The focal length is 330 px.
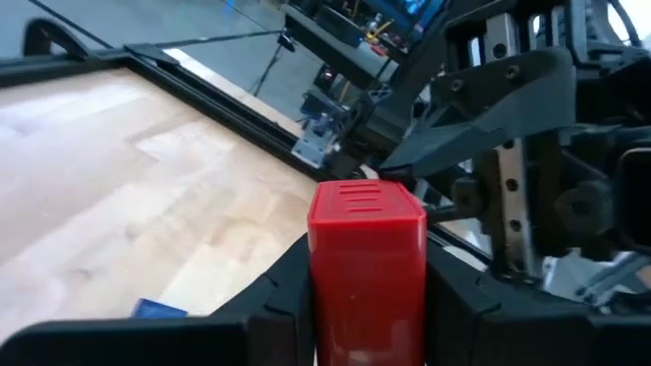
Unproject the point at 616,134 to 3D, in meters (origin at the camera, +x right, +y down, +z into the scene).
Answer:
(0.127, -0.023, 0.143)

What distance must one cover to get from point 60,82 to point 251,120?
0.807 feet

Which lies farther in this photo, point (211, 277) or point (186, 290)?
point (211, 277)

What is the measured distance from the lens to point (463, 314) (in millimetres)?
66

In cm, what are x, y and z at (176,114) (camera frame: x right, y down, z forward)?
(-21.4, -10.2, 46.3)

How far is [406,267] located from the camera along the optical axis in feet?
0.248

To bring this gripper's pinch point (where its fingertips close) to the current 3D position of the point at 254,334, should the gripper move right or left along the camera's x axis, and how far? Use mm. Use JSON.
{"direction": "left", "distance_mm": 20}

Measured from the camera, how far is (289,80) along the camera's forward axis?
144.27 inches

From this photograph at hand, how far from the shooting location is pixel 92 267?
24.4cm

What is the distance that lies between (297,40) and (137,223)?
80.1 cm

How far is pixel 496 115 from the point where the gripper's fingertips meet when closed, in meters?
0.071

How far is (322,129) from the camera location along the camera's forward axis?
64.3cm

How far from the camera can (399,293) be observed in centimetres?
7.6

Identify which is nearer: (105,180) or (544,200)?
(544,200)

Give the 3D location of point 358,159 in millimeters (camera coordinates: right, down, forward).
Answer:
(48, -43, 522)

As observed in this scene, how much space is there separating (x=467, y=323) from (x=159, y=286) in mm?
261

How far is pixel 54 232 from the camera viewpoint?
24.8 centimetres

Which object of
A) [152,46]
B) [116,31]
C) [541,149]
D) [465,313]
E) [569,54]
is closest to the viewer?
[465,313]

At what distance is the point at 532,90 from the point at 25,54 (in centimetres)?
55.4

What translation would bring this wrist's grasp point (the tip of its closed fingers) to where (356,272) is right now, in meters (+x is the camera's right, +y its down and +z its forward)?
(-0.004, 0.001, -0.034)

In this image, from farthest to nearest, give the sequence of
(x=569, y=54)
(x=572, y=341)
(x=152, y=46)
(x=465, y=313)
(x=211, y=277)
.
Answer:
1. (x=152, y=46)
2. (x=211, y=277)
3. (x=569, y=54)
4. (x=465, y=313)
5. (x=572, y=341)

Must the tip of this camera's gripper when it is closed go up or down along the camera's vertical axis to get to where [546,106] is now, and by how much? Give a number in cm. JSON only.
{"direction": "up", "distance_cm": 4.9}

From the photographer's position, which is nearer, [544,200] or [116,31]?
[544,200]

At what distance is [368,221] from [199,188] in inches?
13.27

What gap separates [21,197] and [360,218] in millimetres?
306

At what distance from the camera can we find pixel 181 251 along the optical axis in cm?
29.7

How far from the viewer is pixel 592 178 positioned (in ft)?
0.455
